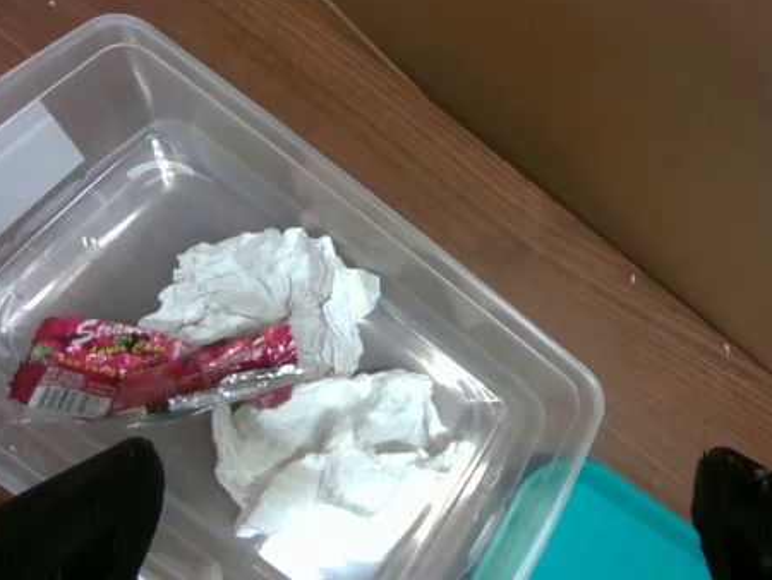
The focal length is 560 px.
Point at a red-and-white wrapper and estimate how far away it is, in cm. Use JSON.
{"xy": [107, 368], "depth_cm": 28.8}
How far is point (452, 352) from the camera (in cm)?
36.4
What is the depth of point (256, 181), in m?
0.344
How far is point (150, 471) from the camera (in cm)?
9.2
